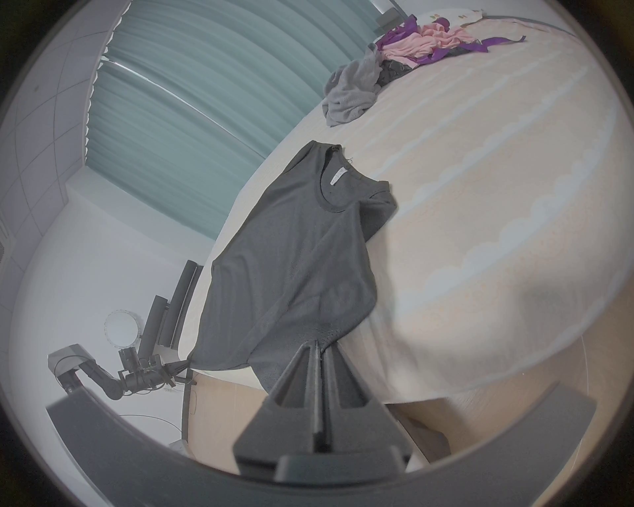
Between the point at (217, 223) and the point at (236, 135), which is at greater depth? point at (217, 223)
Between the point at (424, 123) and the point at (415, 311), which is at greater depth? point at (424, 123)
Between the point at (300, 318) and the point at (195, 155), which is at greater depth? point at (195, 155)
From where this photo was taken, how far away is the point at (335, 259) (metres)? 0.145
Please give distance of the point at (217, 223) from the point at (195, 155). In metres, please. 1.024
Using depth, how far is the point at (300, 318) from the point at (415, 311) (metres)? 0.097
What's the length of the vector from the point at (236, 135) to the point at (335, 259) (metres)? 1.817
